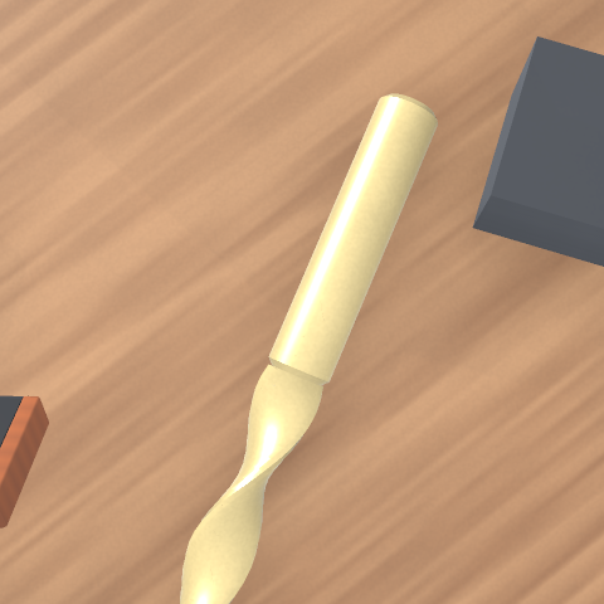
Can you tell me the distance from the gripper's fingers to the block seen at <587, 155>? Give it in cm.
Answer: Approximately 6.5 cm.
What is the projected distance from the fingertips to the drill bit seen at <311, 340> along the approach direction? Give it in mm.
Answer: About 44 mm along the axis.
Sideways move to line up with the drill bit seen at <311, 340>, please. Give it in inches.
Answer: Estimate: 0.8 in left.
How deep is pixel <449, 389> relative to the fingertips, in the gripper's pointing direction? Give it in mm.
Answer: Pixel <449, 389> is 47 mm ahead.
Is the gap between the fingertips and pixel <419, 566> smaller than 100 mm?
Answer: Yes.
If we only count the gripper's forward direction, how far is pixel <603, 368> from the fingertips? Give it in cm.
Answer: Something like 5.1 cm.
